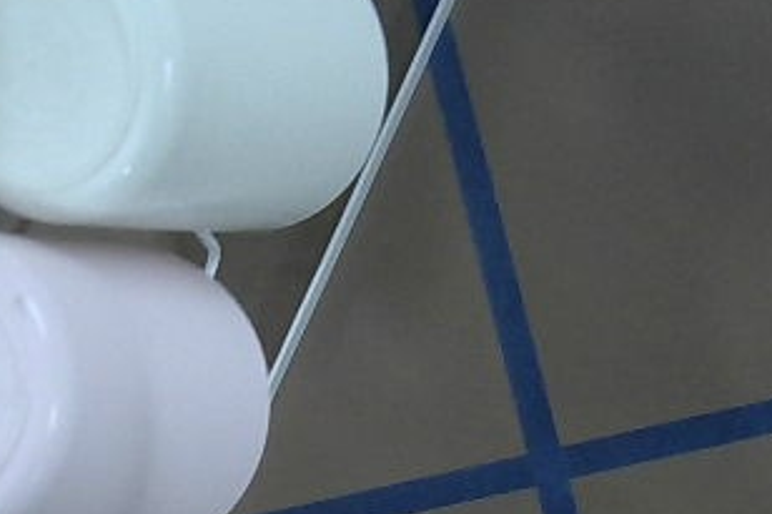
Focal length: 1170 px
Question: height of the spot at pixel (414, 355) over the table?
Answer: 0.0 cm.

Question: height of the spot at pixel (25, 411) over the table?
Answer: 16.2 cm.

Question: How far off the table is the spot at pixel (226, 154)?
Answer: 13.6 cm.

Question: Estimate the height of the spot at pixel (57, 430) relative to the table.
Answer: 16.0 cm.

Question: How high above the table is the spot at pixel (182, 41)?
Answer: 15.7 cm.

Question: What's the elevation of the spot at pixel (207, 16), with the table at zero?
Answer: 15.1 cm.

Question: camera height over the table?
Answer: 35.2 cm.

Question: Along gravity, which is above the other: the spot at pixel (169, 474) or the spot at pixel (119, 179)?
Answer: The spot at pixel (119, 179).

